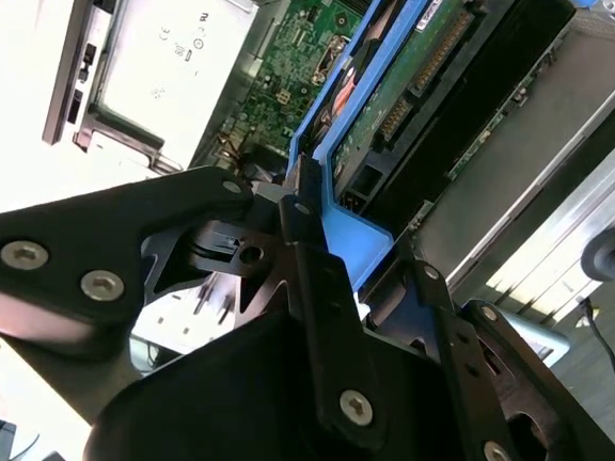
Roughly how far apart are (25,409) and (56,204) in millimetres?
35

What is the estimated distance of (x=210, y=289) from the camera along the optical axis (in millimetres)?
571

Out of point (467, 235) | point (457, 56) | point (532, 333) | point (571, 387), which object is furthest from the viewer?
point (571, 387)

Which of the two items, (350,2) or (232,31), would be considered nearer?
(232,31)

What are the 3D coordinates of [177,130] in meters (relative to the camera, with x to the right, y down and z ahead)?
(-0.096, -0.074, 0.314)

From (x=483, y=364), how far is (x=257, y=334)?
0.050 m

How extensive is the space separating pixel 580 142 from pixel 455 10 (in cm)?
23.5

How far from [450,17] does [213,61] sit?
0.210 meters

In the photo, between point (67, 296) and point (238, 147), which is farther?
point (238, 147)

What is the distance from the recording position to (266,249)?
4.32 inches

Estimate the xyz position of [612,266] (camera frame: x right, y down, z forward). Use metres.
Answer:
(0.379, 0.044, 0.514)

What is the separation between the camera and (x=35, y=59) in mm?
282

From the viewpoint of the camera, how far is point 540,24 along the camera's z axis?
0.360 feet

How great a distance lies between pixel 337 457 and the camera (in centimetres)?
6.1

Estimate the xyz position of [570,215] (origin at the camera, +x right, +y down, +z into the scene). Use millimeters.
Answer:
(320, -19, 505)

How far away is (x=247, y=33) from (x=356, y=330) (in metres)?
0.253

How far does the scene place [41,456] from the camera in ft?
6.581

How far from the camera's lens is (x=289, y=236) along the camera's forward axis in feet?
0.339

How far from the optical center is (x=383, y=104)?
0.437 feet

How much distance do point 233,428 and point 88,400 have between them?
0.022 m

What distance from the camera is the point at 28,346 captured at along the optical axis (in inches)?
2.54

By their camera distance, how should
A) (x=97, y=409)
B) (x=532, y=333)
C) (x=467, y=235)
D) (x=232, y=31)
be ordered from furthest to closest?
(x=532, y=333), (x=467, y=235), (x=232, y=31), (x=97, y=409)

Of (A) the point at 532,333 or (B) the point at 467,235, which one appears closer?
(B) the point at 467,235
